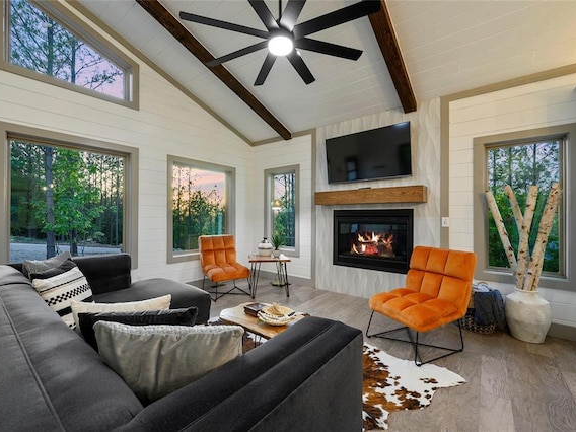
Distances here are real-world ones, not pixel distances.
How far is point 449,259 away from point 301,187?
268 cm

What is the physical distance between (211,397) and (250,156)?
5.24 meters

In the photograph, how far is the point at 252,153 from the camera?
5.63 m

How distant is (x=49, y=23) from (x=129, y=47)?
0.87m

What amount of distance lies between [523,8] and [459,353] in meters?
3.16

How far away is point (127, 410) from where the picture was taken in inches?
24.6

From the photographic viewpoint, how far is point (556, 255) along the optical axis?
3094 millimetres

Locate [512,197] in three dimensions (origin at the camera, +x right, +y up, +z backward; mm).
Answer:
(2387, 201, -3068)

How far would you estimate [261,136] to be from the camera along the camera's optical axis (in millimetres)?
5329

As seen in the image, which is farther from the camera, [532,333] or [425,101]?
[425,101]

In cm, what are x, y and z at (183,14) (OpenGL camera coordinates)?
(-89, 171, -235)

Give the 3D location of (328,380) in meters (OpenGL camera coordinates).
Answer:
(0.14, -0.56, -0.96)

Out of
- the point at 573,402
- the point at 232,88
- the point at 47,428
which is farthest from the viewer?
the point at 232,88

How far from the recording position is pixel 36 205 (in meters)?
3.16

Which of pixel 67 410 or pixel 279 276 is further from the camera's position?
pixel 279 276

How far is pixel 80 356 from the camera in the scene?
2.62 ft

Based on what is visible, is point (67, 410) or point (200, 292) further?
point (200, 292)

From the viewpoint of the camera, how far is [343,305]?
387 centimetres

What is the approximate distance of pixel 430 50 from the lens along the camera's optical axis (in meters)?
3.13

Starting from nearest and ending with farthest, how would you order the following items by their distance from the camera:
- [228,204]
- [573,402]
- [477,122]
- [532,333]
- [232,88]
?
[573,402] < [532,333] < [477,122] < [232,88] < [228,204]

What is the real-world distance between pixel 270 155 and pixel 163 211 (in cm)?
221

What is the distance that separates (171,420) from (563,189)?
404 cm

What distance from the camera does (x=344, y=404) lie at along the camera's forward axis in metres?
1.10
